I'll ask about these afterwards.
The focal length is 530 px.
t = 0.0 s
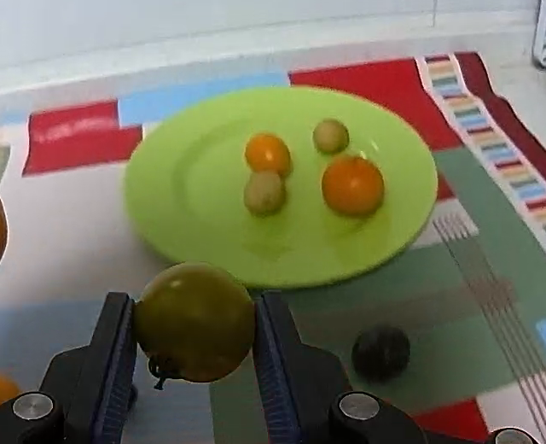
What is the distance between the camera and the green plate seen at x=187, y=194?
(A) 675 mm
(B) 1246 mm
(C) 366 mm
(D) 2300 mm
C

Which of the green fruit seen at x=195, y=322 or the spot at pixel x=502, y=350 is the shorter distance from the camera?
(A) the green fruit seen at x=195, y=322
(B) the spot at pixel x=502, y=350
A

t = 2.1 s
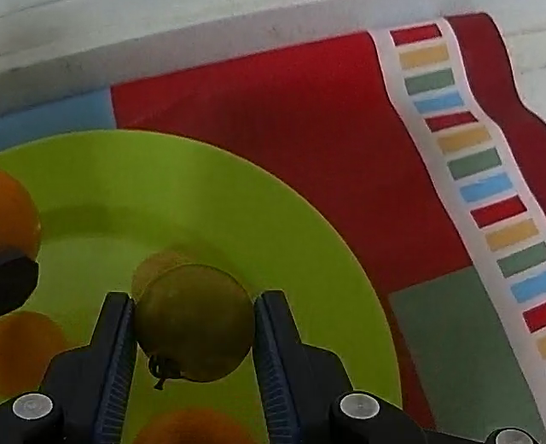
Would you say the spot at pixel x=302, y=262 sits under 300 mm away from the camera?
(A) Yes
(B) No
A

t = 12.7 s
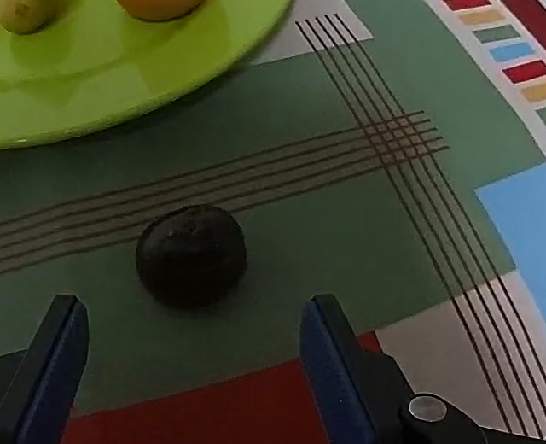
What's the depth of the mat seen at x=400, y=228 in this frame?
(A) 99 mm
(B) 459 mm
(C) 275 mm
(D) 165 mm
D

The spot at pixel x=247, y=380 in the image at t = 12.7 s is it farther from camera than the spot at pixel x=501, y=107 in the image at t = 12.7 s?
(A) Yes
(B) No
B

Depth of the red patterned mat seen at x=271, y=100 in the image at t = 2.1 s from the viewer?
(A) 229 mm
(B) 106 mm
A

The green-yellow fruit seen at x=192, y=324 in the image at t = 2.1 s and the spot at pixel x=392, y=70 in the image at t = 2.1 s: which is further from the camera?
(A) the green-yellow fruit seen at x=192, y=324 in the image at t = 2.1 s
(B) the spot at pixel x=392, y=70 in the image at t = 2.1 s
B

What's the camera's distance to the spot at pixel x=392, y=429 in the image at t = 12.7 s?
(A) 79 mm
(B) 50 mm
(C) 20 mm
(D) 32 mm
A

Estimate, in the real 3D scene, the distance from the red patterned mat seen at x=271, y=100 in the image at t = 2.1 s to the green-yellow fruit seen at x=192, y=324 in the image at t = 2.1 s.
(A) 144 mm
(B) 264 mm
A

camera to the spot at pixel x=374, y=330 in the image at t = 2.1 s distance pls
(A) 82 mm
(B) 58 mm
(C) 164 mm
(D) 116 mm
C

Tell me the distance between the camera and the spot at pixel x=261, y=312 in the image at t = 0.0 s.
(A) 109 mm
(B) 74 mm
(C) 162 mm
A

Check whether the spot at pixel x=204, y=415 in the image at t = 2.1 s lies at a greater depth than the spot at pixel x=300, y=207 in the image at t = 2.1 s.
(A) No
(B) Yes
A

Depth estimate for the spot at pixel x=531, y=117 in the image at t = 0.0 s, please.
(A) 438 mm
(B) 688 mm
A

